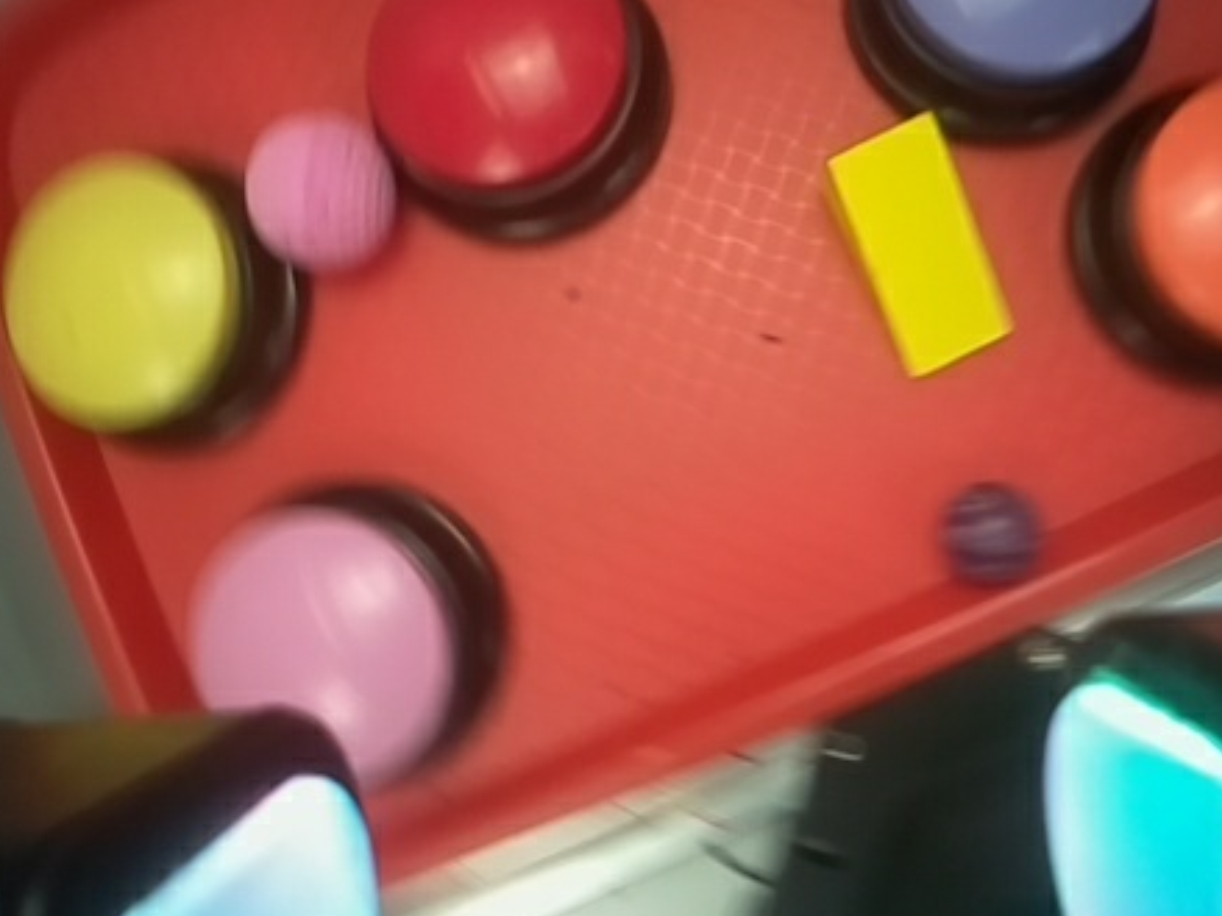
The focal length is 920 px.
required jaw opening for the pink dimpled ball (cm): 4.0
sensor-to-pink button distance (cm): 23.4
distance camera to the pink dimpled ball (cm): 24.3
